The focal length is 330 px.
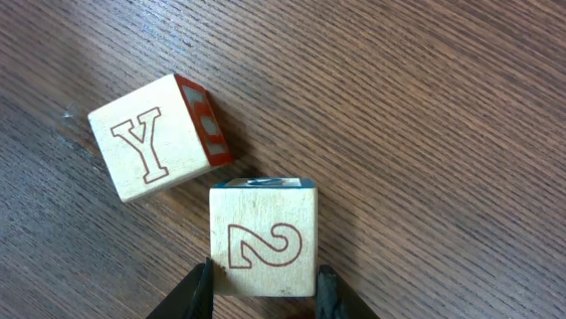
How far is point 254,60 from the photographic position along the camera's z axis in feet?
0.388

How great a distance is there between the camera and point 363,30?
0.115 metres

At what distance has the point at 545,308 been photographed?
0.115 meters

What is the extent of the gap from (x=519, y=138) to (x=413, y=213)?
0.139ft

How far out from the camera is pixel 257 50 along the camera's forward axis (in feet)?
0.388

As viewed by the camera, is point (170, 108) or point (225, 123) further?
point (225, 123)

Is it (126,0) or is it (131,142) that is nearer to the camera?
(131,142)

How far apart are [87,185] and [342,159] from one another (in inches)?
3.97

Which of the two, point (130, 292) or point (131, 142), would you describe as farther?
point (130, 292)

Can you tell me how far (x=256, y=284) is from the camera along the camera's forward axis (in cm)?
8.9

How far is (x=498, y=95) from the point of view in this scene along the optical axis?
0.112m

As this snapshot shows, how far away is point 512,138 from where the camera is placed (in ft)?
0.369

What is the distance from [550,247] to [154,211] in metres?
0.141

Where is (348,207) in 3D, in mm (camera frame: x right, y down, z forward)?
(23, 17, 118)

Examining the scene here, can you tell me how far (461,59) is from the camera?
0.112m

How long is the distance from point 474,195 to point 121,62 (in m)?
0.138

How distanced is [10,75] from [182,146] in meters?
0.096

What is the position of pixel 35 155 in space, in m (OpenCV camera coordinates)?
(-0.102, -0.002, 0.128)

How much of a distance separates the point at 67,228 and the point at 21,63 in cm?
7.0

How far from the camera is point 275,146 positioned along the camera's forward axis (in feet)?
0.392

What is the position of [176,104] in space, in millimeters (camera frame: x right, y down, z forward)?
(-30, -16, 91)
